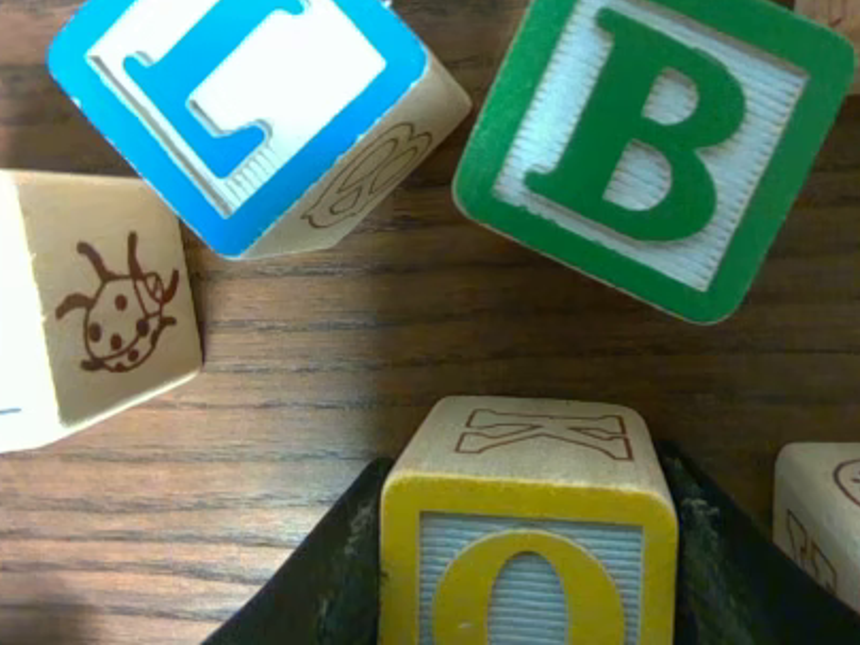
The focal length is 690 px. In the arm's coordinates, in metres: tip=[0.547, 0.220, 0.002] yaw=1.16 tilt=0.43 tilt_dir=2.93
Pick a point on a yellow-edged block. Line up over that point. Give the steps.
Yellow-edged block: at (528, 524)
Spot straight below the gripper: (504, 512)
Error right in the picture ≈ 0.005 m
Error up in the picture ≈ 0.008 m
Picture right, in the arm's axes = (cos(yaw), sin(yaw)) = (cos(1.16), sin(1.16)) = (0.399, 0.917)
Picture up, in the arm's axes = (-sin(yaw), cos(yaw)) = (-0.917, 0.399)
Move = error right × picture right + error up × picture up = 0.005 × (0.399, 0.917) + 0.008 × (-0.917, 0.399) = (-0.005, 0.008) m
Target = tip + move = (0.547, 0.220) + (-0.005, 0.008) = (0.542, 0.228) m
Distance to move = √((-0.005)² + 0.008²) = 0.009 m
Lined up before moving (within 0.02 m)? 0.009 < 0.02, so yes
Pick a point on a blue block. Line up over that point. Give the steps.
Blue block: at (199, 69)
Spot straight below the gripper: (504, 512)
Error right in the picture ≈ -0.029 m
Error up in the picture ≈ 0.054 m
Picture right, in the arm's axes = (cos(yaw), sin(yaw)) = (cos(1.16), sin(1.16)) = (0.399, 0.917)
Picture up, in the arm's axes = (-sin(yaw), cos(yaw)) = (-0.917, 0.399)
Move = error right × picture right + error up × picture up = -0.029 × (0.399, 0.917) + 0.054 × (-0.917, 0.399) = (-0.061, -0.005) m
Target = tip + move = (0.547, 0.220) + (-0.061, -0.005) = (0.486, 0.215) m
Distance to move = √((-0.061)² + (-0.005)²) = 0.061 m
Lined up before moving (within 0.02 m)? 0.061 ≥ 0.02, so no
